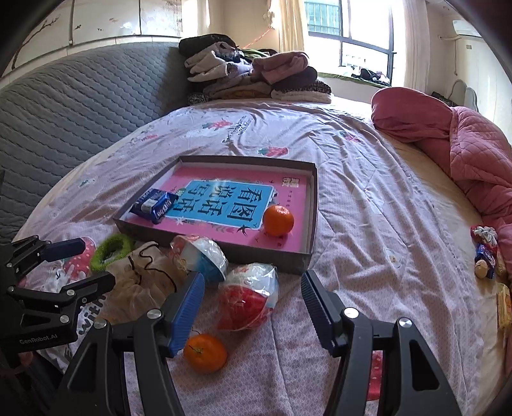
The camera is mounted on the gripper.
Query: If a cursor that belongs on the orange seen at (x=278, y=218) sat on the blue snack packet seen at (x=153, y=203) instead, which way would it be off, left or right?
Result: Left.
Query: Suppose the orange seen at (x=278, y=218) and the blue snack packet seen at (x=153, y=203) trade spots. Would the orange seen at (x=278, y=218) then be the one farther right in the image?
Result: No.
